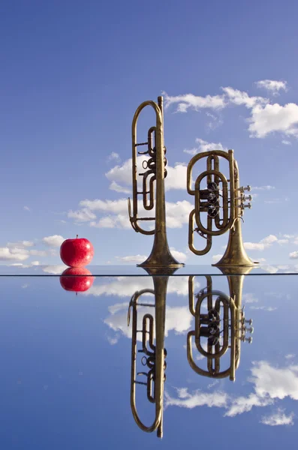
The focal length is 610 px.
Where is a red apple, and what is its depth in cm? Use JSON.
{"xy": [76, 252], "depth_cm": 158.9}
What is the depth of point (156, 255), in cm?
144.4
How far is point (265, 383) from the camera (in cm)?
64.6
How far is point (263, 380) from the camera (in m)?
0.65
